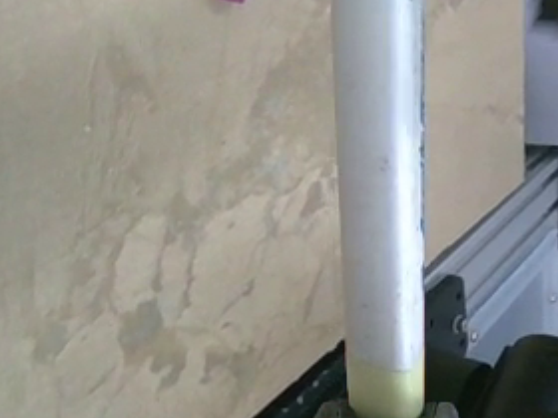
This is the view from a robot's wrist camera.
the white-barrelled pen near [377, 90] camera depth = 116 millimetres
the spot at pixel [258, 184] depth (from camera) = 431 millimetres
depth to the spot at pixel [549, 144] = 735 millimetres
the spot at pixel [104, 325] camera range = 369 millimetres
closer one (the spot at pixel [541, 130], the spot at pixel [473, 18]) = The spot at pixel [473, 18]
range the spot at pixel [473, 18] to the white-barrelled pen near [377, 90] = 493 millimetres
camera depth of the spot at pixel [445, 243] = 603 millimetres
